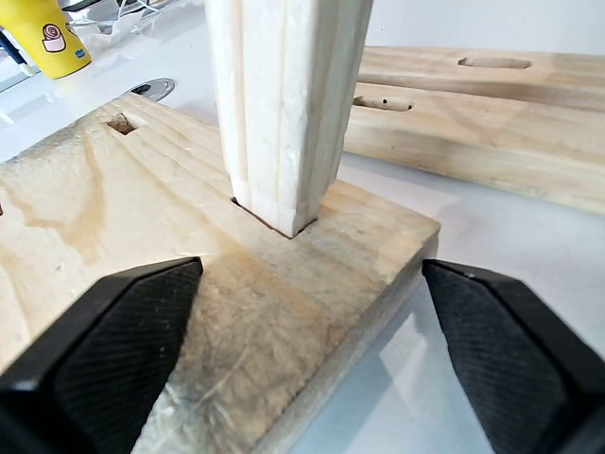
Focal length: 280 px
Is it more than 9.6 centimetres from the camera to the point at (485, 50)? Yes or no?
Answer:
Yes
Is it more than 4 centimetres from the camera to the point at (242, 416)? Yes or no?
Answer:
Yes
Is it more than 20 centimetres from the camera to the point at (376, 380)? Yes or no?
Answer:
No
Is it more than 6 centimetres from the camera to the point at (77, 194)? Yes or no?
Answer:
Yes
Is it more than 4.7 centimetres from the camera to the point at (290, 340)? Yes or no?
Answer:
Yes
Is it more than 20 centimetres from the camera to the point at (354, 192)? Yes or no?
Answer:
No
